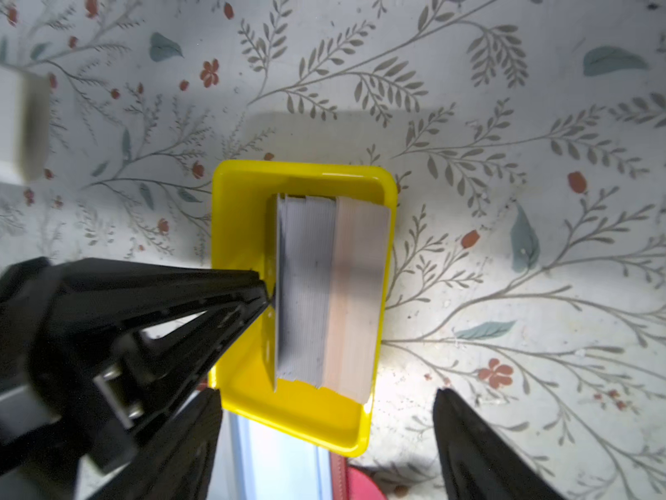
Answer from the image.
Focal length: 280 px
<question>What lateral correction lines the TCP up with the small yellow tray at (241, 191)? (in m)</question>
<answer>Left by 0.049 m.</answer>
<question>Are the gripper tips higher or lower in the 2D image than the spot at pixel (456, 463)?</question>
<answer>Higher.</answer>
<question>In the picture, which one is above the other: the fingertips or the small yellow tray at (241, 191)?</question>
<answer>The small yellow tray at (241, 191).</answer>
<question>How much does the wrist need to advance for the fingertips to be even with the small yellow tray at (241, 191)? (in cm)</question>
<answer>Approximately 8.2 cm.</answer>
